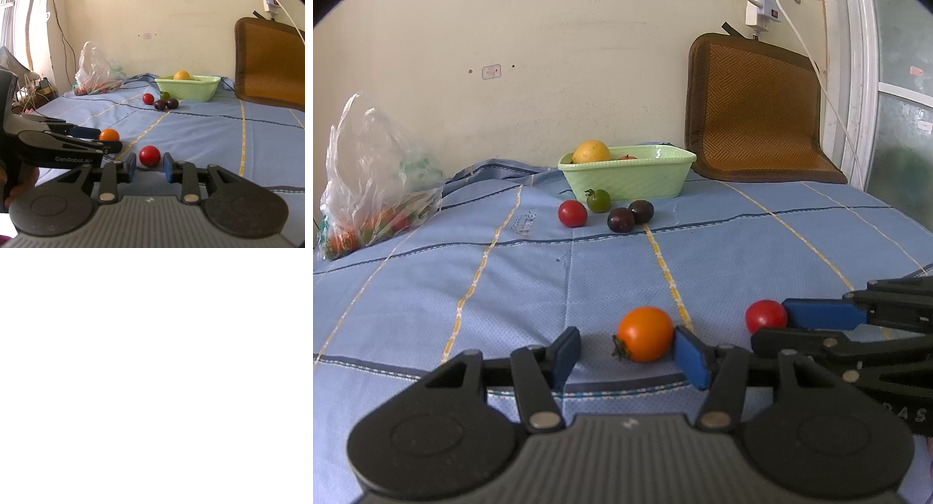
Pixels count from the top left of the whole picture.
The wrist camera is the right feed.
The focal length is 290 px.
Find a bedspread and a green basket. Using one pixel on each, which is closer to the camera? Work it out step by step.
Bedspread: at (739, 241), depth ≈ 26.1 cm
Green basket: at (626, 178), depth ≈ 33.2 cm
Comparison: 26.1 < 33.2
Answer: bedspread
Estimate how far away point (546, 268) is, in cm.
23.4
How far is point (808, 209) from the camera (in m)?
0.331
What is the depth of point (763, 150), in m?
0.528
